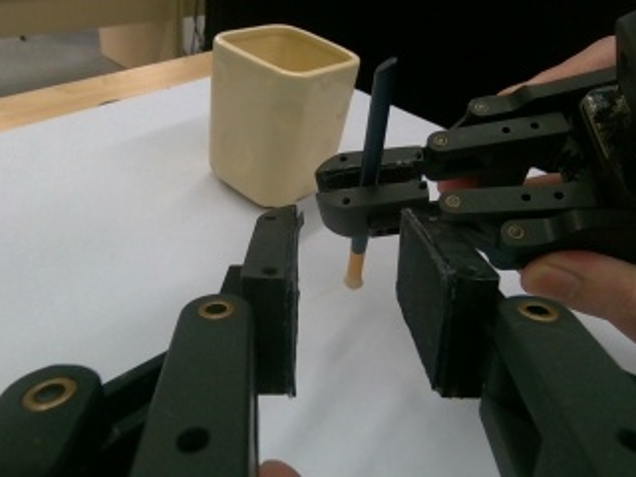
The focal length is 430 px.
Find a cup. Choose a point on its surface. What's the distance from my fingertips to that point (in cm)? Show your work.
Where the fingertips would meet: pixel (344, 246), depth ≈ 11.2 cm
Cup: pixel (283, 72), depth ≈ 26.3 cm
Forward = object depth - fingertip depth = 26.3 - 11.2 = 15.1 cm
Right of the fingertips ≈ -2.4 cm
Down from the fingertips ≈ -10.3 cm
Straight-line distance = sqrt(forward^2 + right^2 + down^2) = sqrt(15.1^2 + (-2.4)^2 + (-10.3)^2) = 18.4 cm
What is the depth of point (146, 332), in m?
0.239
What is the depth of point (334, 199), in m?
0.157
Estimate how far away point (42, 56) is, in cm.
203.7
